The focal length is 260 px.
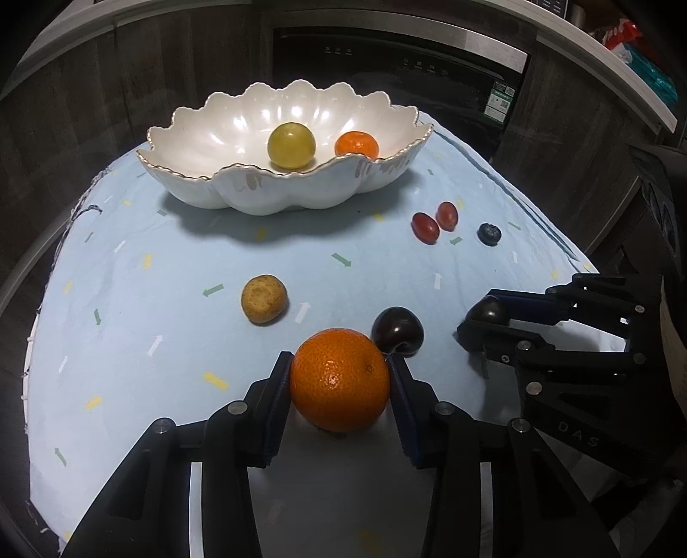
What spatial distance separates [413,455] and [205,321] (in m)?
0.14

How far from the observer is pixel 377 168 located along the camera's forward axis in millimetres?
163

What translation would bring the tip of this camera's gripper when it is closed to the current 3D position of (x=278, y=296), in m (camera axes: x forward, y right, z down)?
(0.013, -0.033, -0.034)

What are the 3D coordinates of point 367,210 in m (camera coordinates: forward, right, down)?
(0.219, 0.024, -0.072)

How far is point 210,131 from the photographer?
25.0cm

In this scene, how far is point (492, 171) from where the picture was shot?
0.30 m

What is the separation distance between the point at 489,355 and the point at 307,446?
105 millimetres

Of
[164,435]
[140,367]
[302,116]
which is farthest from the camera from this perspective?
[302,116]

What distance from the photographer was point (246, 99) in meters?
0.27

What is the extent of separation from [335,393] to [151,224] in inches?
8.72

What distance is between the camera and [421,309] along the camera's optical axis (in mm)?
165

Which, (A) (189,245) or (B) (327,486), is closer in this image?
(B) (327,486)

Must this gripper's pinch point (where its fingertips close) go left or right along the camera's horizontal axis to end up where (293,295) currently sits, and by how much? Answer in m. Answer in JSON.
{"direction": "left", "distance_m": 0.029}

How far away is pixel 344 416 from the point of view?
0.09m

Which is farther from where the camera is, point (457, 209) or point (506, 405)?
point (457, 209)

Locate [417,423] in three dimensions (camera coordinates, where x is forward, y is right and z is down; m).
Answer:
(0.074, 0.024, 0.041)

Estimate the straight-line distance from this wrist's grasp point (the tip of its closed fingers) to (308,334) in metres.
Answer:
0.03

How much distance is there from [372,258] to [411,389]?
0.12 meters

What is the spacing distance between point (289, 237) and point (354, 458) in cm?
15.4

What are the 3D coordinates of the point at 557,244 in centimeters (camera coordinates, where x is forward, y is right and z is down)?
(22.2, 24.6, -5.6)

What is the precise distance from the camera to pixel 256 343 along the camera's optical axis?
143 mm

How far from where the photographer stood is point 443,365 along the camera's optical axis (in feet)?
0.47

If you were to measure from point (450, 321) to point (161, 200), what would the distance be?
0.922ft

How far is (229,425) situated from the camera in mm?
68

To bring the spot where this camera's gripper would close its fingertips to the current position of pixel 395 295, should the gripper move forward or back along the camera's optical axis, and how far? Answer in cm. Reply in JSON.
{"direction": "forward", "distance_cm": 4.0}

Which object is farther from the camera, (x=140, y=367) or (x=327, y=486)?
(x=140, y=367)

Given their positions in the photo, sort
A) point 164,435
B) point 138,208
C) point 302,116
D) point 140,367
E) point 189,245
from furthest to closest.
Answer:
point 302,116
point 138,208
point 189,245
point 140,367
point 164,435
